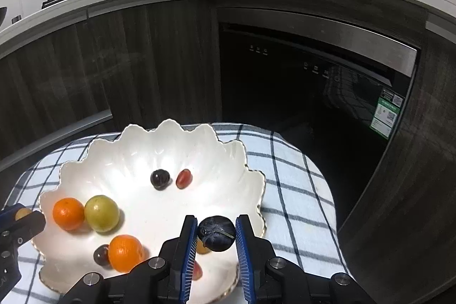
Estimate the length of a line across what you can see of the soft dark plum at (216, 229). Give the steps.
True span ≈ 2.0 cm
Edge pixels: (216, 215), (216, 252)
Span in the image = 252 − 215 = 37 px
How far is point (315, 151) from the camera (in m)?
0.510
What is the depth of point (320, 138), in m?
0.478
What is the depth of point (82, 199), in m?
0.276
